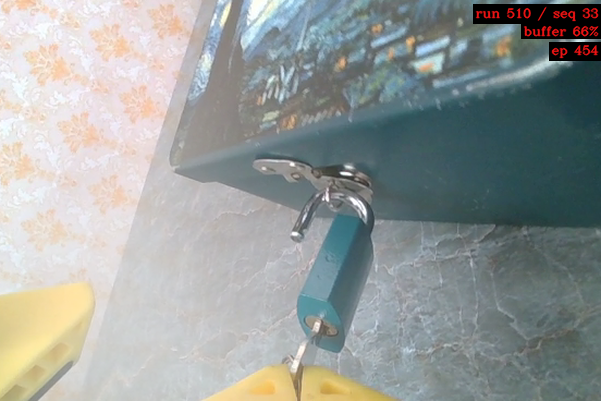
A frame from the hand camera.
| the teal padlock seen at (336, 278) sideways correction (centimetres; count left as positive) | -0.7 |
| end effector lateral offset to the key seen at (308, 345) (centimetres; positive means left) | -0.1 |
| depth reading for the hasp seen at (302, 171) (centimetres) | 11.9 |
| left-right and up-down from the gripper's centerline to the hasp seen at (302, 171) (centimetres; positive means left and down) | [0.0, -3.5] |
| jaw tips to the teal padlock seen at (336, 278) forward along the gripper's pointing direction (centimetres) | 1.1 |
